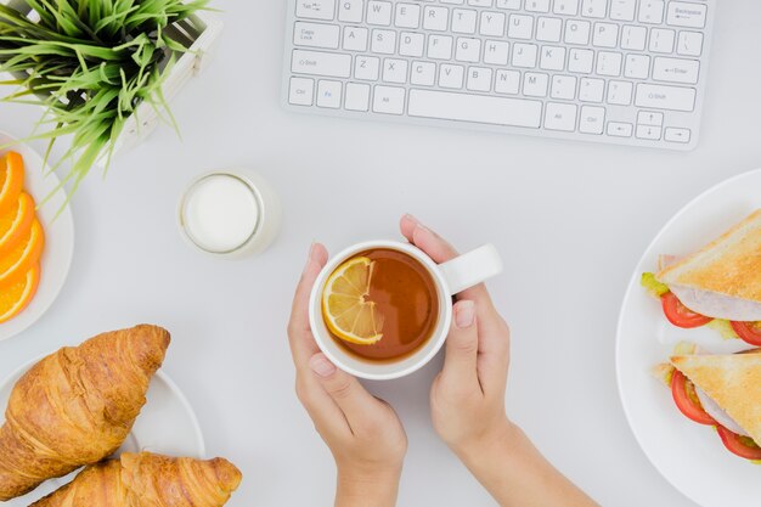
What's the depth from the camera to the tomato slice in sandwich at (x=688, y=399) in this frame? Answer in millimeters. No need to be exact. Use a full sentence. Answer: Looking through the camera, the tomato slice in sandwich at (x=688, y=399) is about 736 mm away.
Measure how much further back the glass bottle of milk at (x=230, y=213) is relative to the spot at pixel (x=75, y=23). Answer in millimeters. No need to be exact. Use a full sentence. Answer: The difference in camera distance, the glass bottle of milk at (x=230, y=213) minus the spot at pixel (x=75, y=23), is 96 mm.
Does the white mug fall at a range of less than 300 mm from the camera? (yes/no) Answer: No
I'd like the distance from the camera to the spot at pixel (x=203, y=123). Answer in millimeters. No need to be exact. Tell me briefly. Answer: The depth of the spot at pixel (x=203, y=123) is 755 mm.
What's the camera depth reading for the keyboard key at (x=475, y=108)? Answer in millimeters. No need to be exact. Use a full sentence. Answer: The photo places the keyboard key at (x=475, y=108) at a depth of 738 mm.
